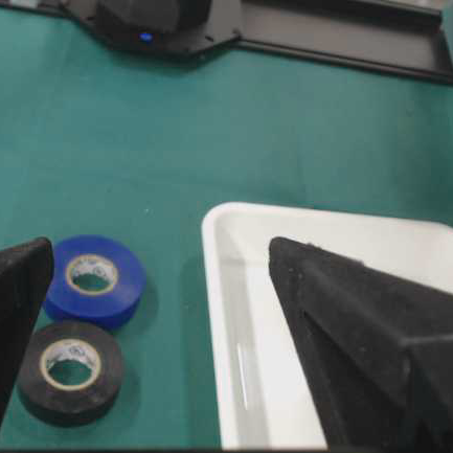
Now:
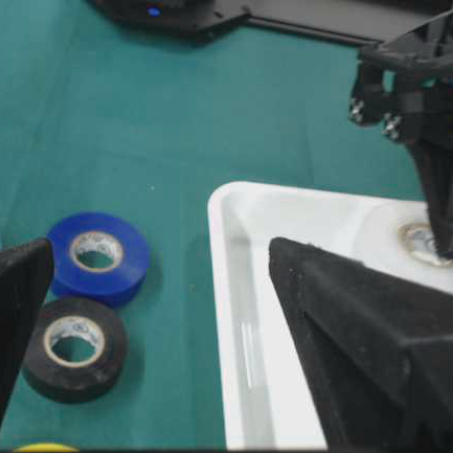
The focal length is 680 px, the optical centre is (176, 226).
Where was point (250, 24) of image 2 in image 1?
[241, 47]
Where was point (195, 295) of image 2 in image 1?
[190, 316]
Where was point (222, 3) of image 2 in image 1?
[213, 27]
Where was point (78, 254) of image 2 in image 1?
[74, 277]
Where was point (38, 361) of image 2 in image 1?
[35, 385]
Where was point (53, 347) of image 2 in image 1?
[50, 371]
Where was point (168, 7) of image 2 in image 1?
[160, 32]
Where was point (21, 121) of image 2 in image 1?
[15, 147]
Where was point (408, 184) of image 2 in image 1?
[401, 202]
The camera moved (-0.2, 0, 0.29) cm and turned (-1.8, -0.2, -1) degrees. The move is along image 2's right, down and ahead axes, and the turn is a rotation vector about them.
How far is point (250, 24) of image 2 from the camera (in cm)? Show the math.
In image 1: (241, 47)
Lens distortion: small
Corrected for the turn = (241, 47) rotated by (1.8, 0.2, 1) degrees = (247, 25)
Shift in x = 247 − 250 = -3 px, too small to triangulate
Estimated depth ≈ 72.6 cm
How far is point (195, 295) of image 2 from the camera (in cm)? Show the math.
In image 1: (190, 316)
Lens distortion: small
Corrected for the turn = (190, 316) rotated by (1.8, 0.2, 1) degrees = (191, 295)
Shift in x = 191 − 195 = -4 px, too small to triangulate
Estimated depth ≈ 47.3 cm
